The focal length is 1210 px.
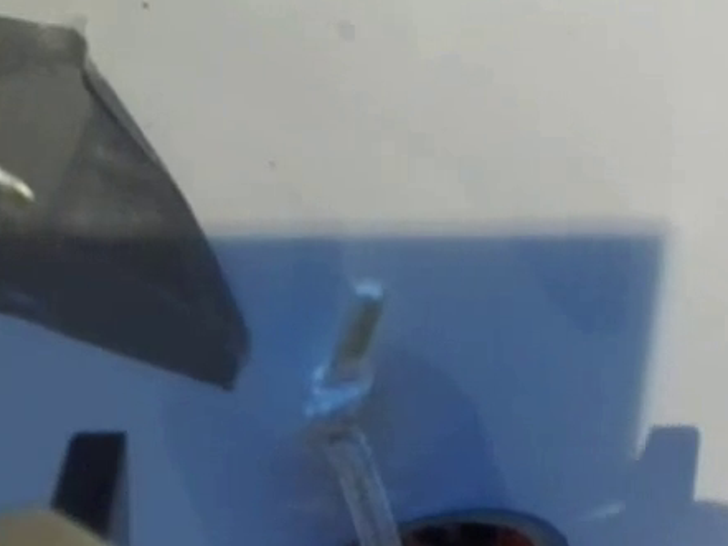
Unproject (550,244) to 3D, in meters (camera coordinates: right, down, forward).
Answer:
(0.028, -0.004, 0.190)

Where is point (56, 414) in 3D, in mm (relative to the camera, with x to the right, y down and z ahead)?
(-50, 23, 194)

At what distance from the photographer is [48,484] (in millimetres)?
197

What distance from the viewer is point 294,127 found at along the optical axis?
0.184 metres

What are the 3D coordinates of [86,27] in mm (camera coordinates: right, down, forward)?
(-42, -37, 179)

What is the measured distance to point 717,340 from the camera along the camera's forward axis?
0.639 ft

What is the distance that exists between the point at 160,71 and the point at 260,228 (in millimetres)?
28

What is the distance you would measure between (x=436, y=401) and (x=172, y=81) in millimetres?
65

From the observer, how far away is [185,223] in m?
0.187

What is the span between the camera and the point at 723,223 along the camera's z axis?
190mm

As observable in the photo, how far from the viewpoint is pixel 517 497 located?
0.657ft

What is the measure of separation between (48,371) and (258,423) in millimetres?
35

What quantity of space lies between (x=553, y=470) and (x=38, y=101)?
0.101m

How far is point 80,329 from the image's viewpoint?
19.1 centimetres

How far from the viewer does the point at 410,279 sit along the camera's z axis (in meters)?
0.191

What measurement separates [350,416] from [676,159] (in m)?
0.063

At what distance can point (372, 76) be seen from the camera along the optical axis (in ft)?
0.598
